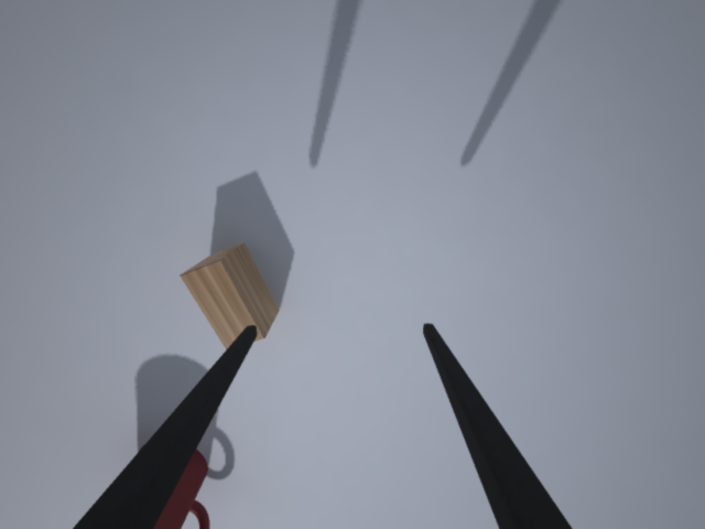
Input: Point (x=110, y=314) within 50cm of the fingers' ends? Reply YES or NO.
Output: YES.
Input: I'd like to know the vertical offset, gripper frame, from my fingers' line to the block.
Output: Roughly 0.9cm up.
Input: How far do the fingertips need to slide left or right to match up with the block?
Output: Approximately 7.6cm to the left.
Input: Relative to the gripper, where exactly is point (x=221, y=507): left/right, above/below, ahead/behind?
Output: Looks like 14.9cm to the left, 29.4cm down and 8.0cm forward.
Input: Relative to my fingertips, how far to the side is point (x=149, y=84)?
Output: About 13.1cm to the left.
